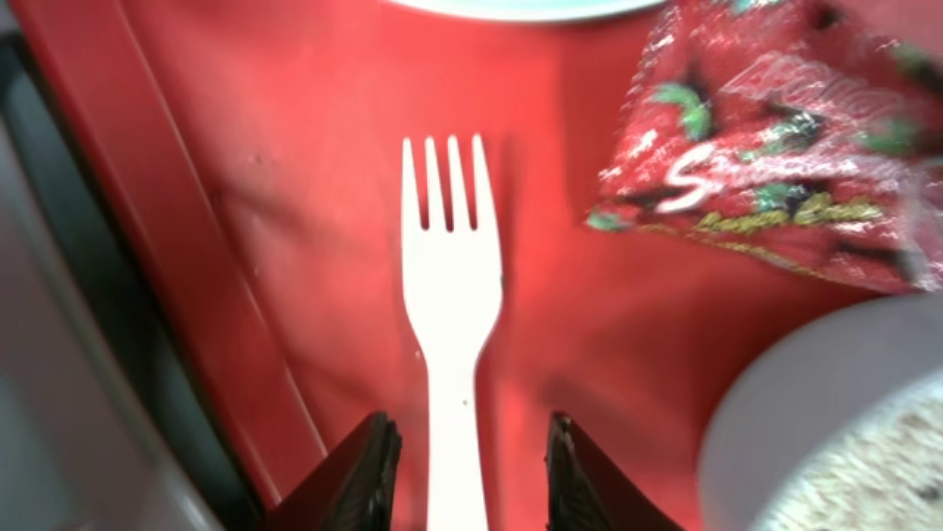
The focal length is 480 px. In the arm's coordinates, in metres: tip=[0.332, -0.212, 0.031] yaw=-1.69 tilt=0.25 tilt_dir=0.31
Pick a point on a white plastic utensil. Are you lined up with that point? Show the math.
White plastic utensil: pixel (450, 257)
Going straight down, the gripper lands at: (482, 366)
Gap right in the picture ≈ -0.009 m
Gap up in the picture ≈ 0.029 m
Picture right, in the arm's axes = (cos(yaw), sin(yaw)) = (cos(-1.69), sin(-1.69)) = (-0.119, -0.993)
Picture up, in the arm's axes = (-sin(yaw), cos(yaw)) = (0.993, -0.119)
Move = gap right × picture right + gap up × picture up = -0.009 × (-0.119, -0.993) + 0.029 × (0.993, -0.119) = (0.030, 0.005) m
New position = tip + move = (0.332, -0.212) + (0.030, 0.005) = (0.362, -0.207) m
Distance to move = √(0.030² + 0.005²) = 0.030 m
Lined up (within 0.02 m)? 0.030 ≥ 0.02, so no
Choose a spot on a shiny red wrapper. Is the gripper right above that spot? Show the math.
Shiny red wrapper: pixel (777, 160)
Going straight down, the gripper lands at: (482, 366)
Gap right in the picture ≈ 0.063 m
Gap up in the picture ≈ 0.054 m
Picture right, in the arm's axes = (cos(yaw), sin(yaw)) = (cos(-1.69), sin(-1.69)) = (-0.119, -0.993)
Picture up, in the arm's axes = (-sin(yaw), cos(yaw)) = (0.993, -0.119)
Move = gap right × picture right + gap up × picture up = 0.063 × (-0.119, -0.993) + 0.054 × (0.993, -0.119) = (0.046, -0.069) m
New position = tip + move = (0.332, -0.212) + (0.046, -0.069) = (0.378, -0.281) m
Distance to move = √(0.046² + (-0.069)²) = 0.083 m
Lined up (within 0.02 m)? 0.083 ≥ 0.02, so no
